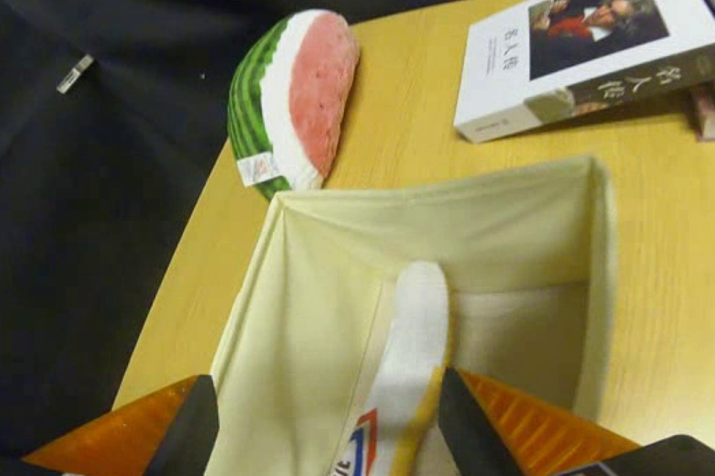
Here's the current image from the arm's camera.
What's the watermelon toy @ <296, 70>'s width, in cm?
14.0
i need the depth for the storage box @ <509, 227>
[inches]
9.6
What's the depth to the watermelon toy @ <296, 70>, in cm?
50.8
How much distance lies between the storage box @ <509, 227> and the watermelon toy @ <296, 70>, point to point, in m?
0.360
